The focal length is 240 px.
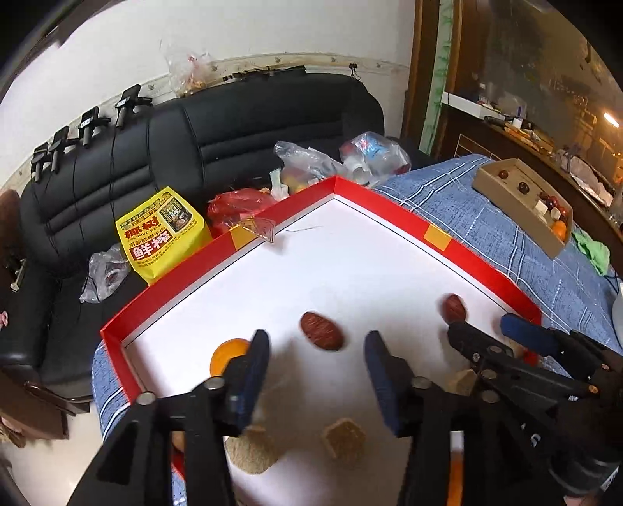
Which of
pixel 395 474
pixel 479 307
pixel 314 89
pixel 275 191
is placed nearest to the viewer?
pixel 395 474

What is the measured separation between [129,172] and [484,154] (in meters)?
1.398

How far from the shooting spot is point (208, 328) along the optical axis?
155 millimetres

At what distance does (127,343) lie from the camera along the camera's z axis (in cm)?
13.5

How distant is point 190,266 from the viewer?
0.161m

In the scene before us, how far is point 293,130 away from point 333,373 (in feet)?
3.217

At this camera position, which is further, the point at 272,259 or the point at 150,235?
the point at 150,235

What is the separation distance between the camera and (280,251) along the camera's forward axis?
20.4 cm

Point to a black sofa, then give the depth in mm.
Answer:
(234, 129), 758 mm

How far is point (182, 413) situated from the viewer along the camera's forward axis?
0.214 feet

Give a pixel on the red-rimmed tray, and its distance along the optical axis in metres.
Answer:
(374,206), 0.235 metres

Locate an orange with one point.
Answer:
(228,356)

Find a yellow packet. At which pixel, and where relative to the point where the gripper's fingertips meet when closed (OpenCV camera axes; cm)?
(164, 234), offset (-40.5, -15.0, 42.6)

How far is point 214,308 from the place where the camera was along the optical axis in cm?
16.4

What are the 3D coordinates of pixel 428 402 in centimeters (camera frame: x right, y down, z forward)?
(3.8, 4.1, 6.4)

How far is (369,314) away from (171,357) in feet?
0.477

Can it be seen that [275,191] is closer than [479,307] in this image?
No

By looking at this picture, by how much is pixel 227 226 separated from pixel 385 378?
0.602 m

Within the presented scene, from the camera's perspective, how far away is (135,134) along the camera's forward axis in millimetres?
588

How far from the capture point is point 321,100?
831 mm

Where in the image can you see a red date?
(321,331)

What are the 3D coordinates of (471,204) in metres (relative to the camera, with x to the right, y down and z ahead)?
(0.242, -0.110, 0.297)
